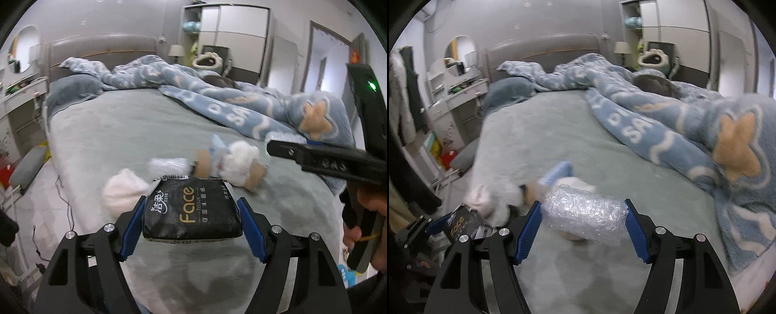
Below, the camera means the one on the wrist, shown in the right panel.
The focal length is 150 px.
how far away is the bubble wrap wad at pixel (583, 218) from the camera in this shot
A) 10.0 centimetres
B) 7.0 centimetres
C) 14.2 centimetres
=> A
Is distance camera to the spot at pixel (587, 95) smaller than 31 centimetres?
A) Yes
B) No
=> B
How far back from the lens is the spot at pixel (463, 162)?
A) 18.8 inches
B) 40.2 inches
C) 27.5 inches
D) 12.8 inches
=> B
